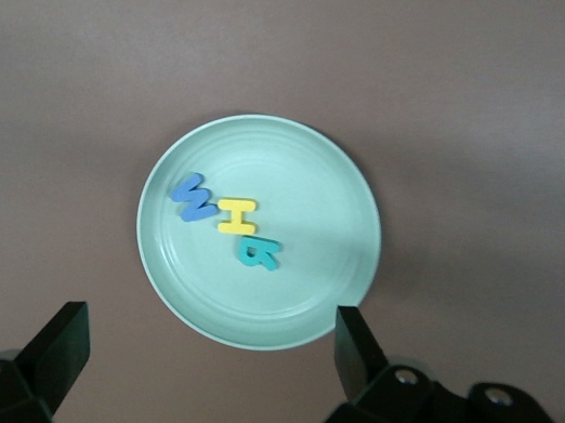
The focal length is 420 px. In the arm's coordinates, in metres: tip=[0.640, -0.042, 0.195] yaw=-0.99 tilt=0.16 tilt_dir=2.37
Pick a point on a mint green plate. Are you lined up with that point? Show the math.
Mint green plate: at (323, 276)
Going straight down, the gripper lands at: (264, 212)
Error right in the picture ≈ 0.049 m
Error up in the picture ≈ -0.055 m
Picture right, in the arm's axes = (cos(yaw), sin(yaw)) = (cos(-0.99), sin(-0.99)) = (0.549, -0.836)
Picture up, in the arm's axes = (-sin(yaw), cos(yaw)) = (0.836, 0.549)
Move = error right · picture right + error up · picture up = 0.049 · (0.549, -0.836) + (-0.055) · (0.836, 0.549) = (-0.019, -0.071) m
Target = tip + move = (0.640, -0.042) + (-0.019, -0.071) = (0.621, -0.113) m
Length of the move = √((-0.019)² + (-0.071)²) = 0.073 m
Lined up (within 0.02 m)? 0.073 ≥ 0.02, so no
